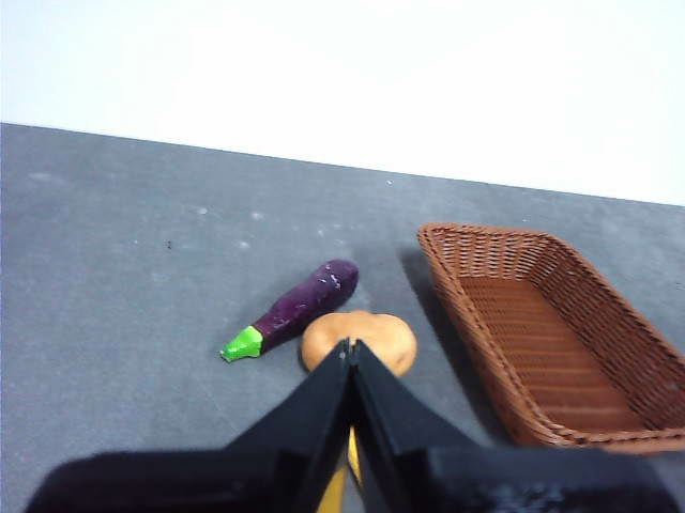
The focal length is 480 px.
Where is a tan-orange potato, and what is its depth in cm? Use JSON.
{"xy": [386, 333], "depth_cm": 38.7}
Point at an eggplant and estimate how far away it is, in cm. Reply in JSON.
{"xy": [329, 288], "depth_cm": 45.5}
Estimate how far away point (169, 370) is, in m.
0.378
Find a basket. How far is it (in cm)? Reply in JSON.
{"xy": [576, 369], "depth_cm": 47.8}
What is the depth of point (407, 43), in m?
0.718
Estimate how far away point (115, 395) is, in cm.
34.8
